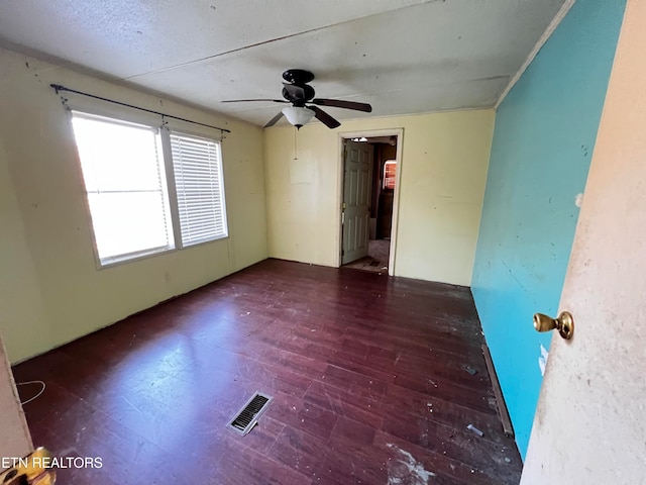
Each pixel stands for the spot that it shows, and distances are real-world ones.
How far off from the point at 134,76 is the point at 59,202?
1.25m

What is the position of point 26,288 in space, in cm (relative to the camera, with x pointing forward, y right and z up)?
(196, -227, -35)

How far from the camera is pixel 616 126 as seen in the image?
0.55 m

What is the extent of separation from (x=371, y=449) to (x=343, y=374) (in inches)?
21.9

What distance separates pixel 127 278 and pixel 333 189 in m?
2.87

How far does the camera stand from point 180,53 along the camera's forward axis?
1.86 metres

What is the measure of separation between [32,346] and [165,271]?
1.16 m

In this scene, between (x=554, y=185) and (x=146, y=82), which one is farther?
(x=146, y=82)

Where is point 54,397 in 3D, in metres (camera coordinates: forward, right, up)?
(1.64, -1.72, -0.99)

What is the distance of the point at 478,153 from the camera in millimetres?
3191

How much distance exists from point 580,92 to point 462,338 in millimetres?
1983

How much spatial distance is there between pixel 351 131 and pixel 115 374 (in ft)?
12.3

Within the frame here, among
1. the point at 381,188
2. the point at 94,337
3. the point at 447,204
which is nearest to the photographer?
the point at 94,337

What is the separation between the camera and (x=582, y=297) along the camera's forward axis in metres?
0.62

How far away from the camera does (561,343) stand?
0.69 meters

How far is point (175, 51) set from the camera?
6.00 feet

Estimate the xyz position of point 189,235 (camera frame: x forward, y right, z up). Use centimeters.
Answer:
(329, -171, 8)

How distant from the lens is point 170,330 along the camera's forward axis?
242cm

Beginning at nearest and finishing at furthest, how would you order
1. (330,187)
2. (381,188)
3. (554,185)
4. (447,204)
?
(554,185), (447,204), (330,187), (381,188)

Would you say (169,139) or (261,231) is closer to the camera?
(169,139)

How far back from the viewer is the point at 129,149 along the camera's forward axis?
2570 millimetres

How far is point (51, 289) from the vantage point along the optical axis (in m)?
2.10

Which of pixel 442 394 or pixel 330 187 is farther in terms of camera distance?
pixel 330 187
